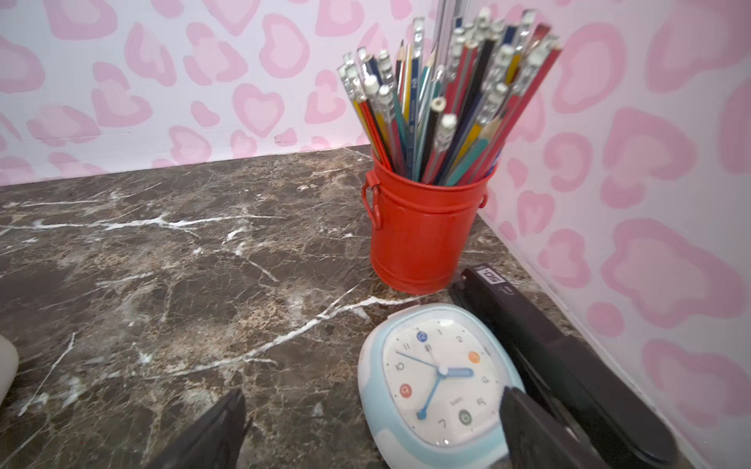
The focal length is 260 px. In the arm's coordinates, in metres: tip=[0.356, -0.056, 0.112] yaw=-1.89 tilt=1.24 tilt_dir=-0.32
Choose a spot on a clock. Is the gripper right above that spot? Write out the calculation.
Clock: pixel (436, 370)
Going straight down, the gripper lands at: (371, 434)
Error right in the image ≈ 0.042 m
Error up in the image ≈ 0.031 m
Image right, in the arm's axes = (cos(yaw), sin(yaw)) = (cos(-1.89), sin(-1.89)) = (-0.314, -0.949)
Image up, in the arm's axes = (-sin(yaw), cos(yaw)) = (0.949, -0.314)
Move = error right × image right + error up × image up = 0.042 × (-0.314, -0.949) + 0.031 × (0.949, -0.314) = (0.016, -0.050) m
Target = tip + move = (0.356, -0.056) + (0.016, -0.050) = (0.372, -0.106) m
Length of the move = √(0.016² + (-0.050)²) = 0.052 m
Lined up (within 0.02 m)? 0.052 ≥ 0.02, so no
